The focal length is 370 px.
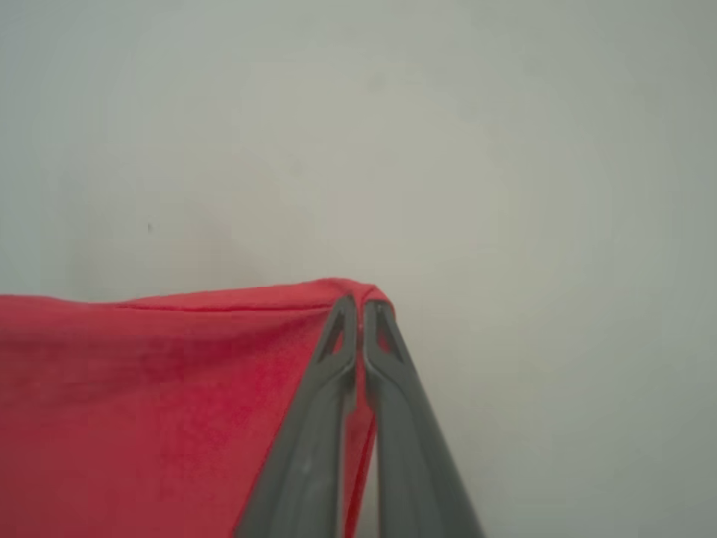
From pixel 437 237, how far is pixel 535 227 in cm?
9.9

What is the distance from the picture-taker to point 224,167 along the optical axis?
478 mm

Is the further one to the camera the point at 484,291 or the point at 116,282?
the point at 116,282

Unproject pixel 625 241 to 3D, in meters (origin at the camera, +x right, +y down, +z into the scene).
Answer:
(0.255, -0.027, 0.337)

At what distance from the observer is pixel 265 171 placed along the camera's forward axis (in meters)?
0.455

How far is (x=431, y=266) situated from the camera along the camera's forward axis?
1.163 feet

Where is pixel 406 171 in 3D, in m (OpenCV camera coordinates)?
(0.053, -0.106, 0.405)

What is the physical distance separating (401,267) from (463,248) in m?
0.074

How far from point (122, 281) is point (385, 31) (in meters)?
0.448

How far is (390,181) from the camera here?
0.405 meters

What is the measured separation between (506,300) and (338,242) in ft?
0.594

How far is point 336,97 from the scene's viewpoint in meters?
0.442

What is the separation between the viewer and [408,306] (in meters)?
0.338

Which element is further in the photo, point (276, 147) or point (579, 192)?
point (276, 147)

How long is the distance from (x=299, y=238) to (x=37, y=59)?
53.9 centimetres

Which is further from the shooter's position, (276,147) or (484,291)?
(276,147)

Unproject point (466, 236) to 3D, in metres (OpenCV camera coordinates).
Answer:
(0.112, -0.034, 0.378)

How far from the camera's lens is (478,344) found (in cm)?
38.6

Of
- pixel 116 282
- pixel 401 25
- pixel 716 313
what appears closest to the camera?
pixel 716 313

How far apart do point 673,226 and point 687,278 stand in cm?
5.0

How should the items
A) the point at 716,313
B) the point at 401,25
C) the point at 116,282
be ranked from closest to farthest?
1. the point at 716,313
2. the point at 401,25
3. the point at 116,282

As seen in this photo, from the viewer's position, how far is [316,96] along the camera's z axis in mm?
451

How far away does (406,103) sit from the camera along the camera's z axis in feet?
1.371
